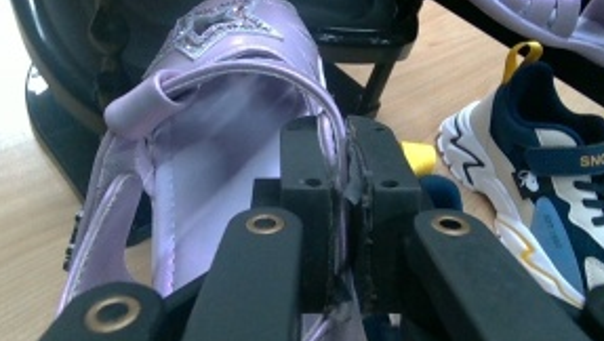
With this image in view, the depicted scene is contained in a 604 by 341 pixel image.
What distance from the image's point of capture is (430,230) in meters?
0.075

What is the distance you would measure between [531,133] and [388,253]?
298 millimetres

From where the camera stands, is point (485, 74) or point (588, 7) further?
point (485, 74)

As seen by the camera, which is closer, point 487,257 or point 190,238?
point 487,257

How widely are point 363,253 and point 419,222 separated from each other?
0.015 m

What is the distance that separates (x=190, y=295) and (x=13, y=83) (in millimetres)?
366

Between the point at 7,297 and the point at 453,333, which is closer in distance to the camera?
the point at 453,333

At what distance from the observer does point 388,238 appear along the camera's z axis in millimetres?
84

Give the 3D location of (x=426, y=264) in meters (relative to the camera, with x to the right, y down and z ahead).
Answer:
(0.019, 0.014, 0.070)

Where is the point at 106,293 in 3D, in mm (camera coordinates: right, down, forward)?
(-27, 17, 63)

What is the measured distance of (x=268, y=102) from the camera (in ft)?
0.438

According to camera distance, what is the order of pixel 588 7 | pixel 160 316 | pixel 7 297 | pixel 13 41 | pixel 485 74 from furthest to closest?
pixel 485 74, pixel 13 41, pixel 588 7, pixel 7 297, pixel 160 316

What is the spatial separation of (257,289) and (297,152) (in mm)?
39

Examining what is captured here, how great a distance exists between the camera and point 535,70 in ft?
1.178

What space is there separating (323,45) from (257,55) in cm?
17.9

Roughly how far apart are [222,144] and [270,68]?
25mm

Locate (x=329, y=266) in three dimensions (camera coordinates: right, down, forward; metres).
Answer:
(0.005, 0.018, 0.087)

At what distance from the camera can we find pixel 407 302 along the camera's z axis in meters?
0.083

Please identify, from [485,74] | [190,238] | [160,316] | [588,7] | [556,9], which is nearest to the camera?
[160,316]

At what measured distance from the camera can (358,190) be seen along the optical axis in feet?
0.301

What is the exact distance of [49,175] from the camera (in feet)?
1.012

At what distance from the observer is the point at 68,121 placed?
32.7 cm

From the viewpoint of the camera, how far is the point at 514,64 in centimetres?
36.8
